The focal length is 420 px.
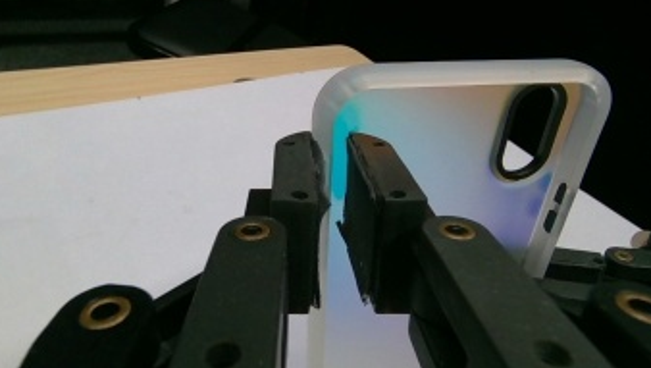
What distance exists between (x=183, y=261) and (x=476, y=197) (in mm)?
199

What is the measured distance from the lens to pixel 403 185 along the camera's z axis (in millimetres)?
83

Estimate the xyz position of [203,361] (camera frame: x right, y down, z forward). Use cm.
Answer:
(-1.5, 2.2, 5.1)

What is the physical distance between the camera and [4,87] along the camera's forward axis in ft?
1.153

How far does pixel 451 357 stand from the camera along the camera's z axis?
0.231 ft

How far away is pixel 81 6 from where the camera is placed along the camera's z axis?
172.1cm

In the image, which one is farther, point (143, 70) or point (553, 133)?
point (143, 70)

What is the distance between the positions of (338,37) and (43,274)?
1048 millimetres

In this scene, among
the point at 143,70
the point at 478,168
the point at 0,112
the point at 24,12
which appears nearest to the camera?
the point at 478,168

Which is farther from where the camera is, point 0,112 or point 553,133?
point 0,112

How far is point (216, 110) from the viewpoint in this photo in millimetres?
396

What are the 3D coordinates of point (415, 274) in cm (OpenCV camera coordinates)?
(1.7, 1.7, 8.0)

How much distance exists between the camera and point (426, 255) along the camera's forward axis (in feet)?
0.241

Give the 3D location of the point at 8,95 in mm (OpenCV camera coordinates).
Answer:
(-278, -78, 346)

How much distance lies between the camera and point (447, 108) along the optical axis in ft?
0.356

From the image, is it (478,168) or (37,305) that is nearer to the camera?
(478,168)

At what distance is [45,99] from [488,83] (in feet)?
1.280

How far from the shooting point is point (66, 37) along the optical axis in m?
1.506

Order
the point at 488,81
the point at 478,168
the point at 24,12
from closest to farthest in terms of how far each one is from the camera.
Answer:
the point at 488,81
the point at 478,168
the point at 24,12

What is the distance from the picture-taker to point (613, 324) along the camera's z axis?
0.196 feet

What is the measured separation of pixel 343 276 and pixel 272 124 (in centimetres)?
30.5

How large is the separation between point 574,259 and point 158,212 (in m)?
0.244
